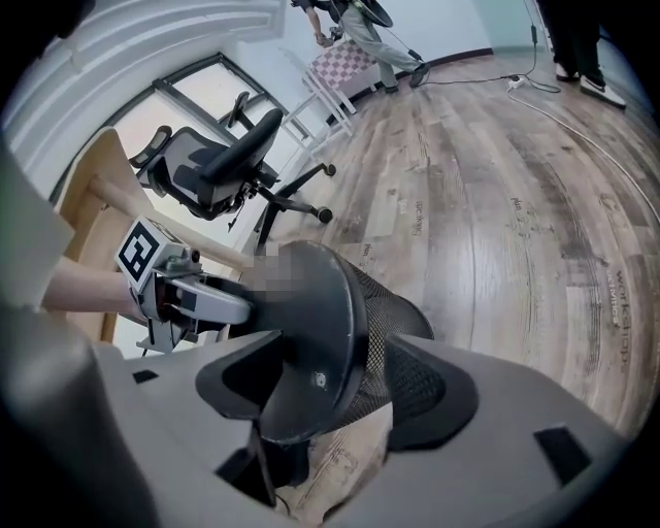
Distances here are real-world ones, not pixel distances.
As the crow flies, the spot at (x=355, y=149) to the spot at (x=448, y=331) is 1.037 metres.
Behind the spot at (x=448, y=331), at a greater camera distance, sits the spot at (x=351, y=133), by 0.773 metres.
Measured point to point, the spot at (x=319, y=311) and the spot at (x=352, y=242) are 0.424 metres apart.
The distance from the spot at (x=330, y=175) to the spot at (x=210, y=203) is 0.651 metres.
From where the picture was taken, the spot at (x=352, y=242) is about 0.499 metres away.
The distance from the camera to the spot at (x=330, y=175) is 0.859 metres.
